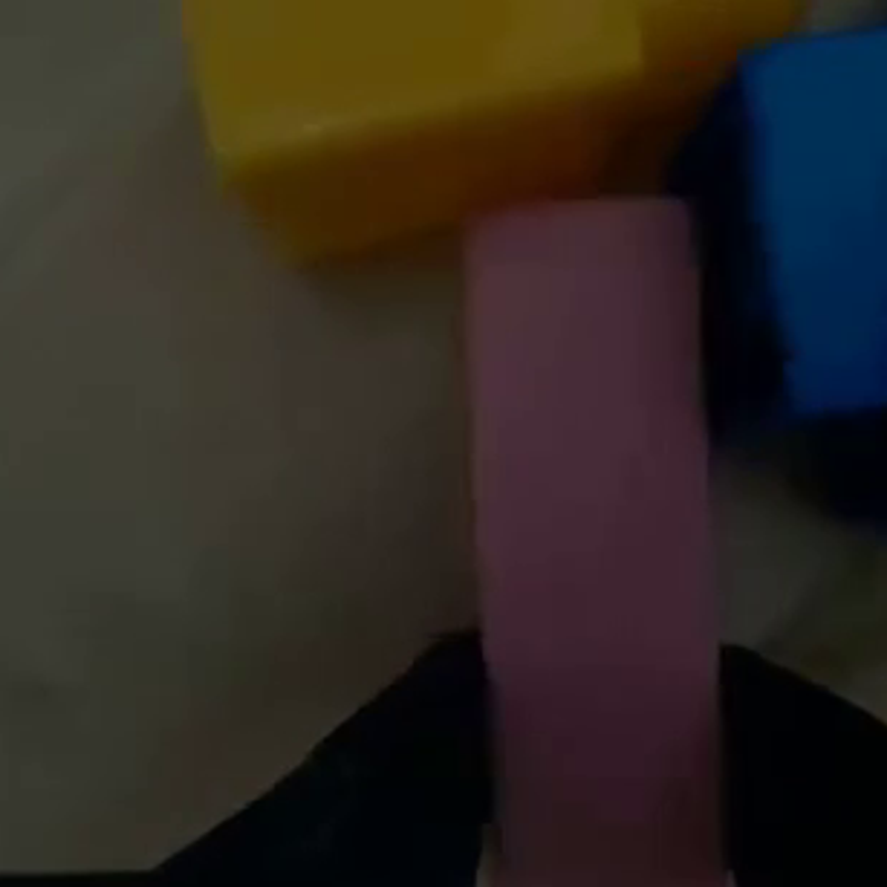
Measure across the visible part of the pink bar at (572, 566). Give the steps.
True size ≈ 2.3 cm
Edges: (482, 571), (710, 560)
Apparent size = √((710 − 482)² + (571 − 560)²) = 228 px
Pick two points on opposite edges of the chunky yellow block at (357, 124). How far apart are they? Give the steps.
True size ≈ 3.4 cm
Edges: (209, 124), (616, 124)
Apparent size = 616 − 209 = 407 px
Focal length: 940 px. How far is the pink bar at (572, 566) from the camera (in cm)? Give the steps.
Depth = focal length × true size ÷ apparent size = 940 × 2.3 ÷ 228 = 9.5 cm
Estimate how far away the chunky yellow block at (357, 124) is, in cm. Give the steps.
Depth = focal length × true size ÷ apparent size = 940 × 3.4 ÷ 407 = 7.9 cm
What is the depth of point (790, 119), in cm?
7.6
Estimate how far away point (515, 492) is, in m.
0.09
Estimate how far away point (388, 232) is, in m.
0.10
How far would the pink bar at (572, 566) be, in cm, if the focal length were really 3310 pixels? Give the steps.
Depth = focal length × true size ÷ apparent size = 3310 × 2.3 ÷ 228 = 33.4 cm
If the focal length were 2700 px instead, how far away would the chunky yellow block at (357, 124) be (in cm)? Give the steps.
Depth = focal length × true size ÷ apparent size = 2700 × 3.4 ÷ 407 = 22.6 cm
